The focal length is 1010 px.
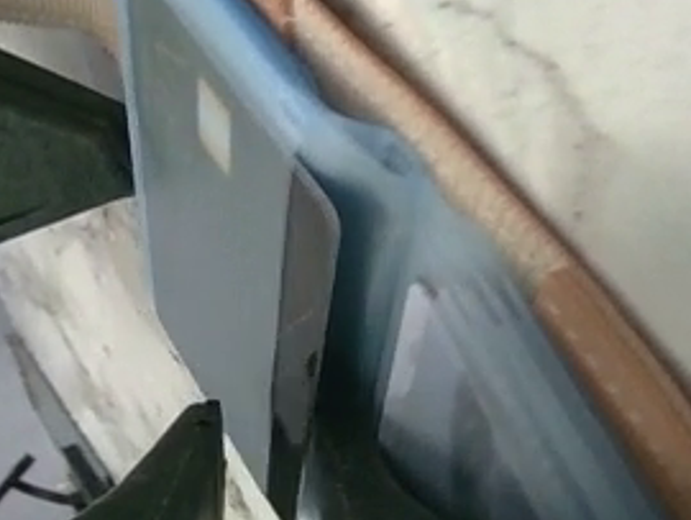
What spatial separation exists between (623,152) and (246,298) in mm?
76

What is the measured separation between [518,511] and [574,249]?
0.083 feet

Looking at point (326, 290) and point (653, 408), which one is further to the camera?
point (326, 290)

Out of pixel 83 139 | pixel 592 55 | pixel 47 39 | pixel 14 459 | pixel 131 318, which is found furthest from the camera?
pixel 14 459

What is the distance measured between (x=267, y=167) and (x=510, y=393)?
0.043 metres

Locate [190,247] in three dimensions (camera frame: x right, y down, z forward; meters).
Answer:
(-0.025, -0.002, 0.161)

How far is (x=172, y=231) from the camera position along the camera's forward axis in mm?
167

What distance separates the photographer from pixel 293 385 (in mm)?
140

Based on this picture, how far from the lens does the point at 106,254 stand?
0.295 meters

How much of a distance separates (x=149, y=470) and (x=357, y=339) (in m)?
0.029

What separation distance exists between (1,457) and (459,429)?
2.649ft

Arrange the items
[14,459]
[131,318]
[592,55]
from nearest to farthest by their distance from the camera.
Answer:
[592,55], [131,318], [14,459]

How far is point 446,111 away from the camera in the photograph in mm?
101

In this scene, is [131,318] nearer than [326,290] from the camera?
No

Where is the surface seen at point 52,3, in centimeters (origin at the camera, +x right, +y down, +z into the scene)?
(-5.5, -4.7, 18.6)

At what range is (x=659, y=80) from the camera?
0.074 meters

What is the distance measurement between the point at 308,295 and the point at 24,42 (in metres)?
0.183

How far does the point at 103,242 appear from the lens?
0.287 meters

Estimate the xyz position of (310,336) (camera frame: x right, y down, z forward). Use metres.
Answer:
(-0.004, 0.010, 0.127)

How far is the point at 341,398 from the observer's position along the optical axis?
0.132 meters

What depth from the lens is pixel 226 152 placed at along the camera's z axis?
12.9cm

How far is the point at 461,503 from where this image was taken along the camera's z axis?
105 mm

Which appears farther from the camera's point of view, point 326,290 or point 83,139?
point 83,139
